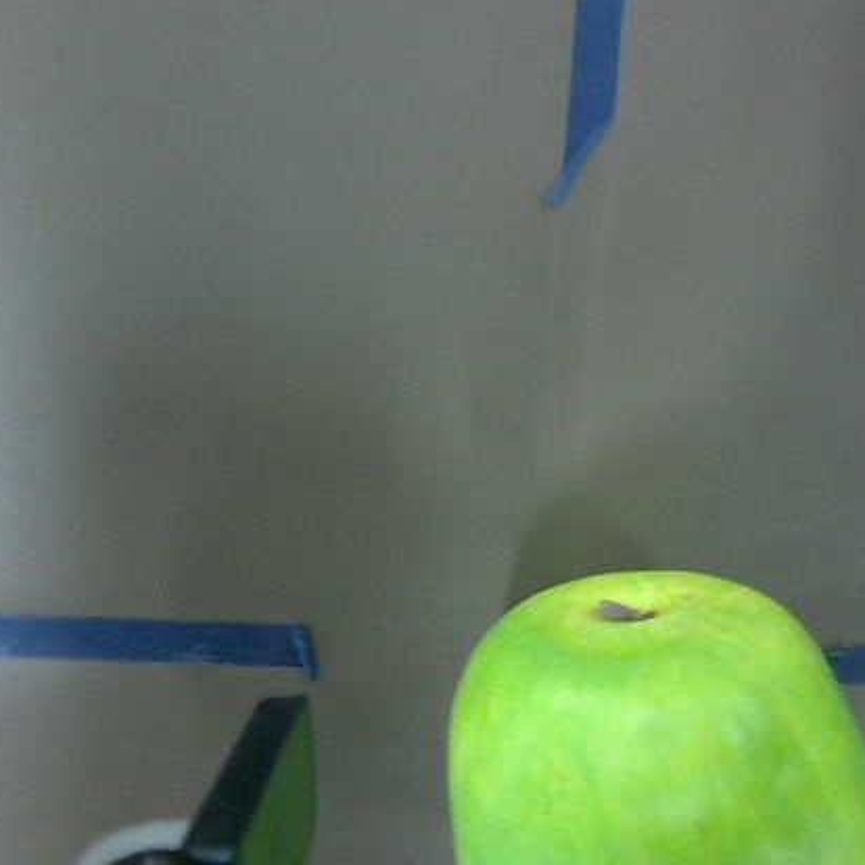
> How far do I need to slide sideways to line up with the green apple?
Right by 0.9 centimetres
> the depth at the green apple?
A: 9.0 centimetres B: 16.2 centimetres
B
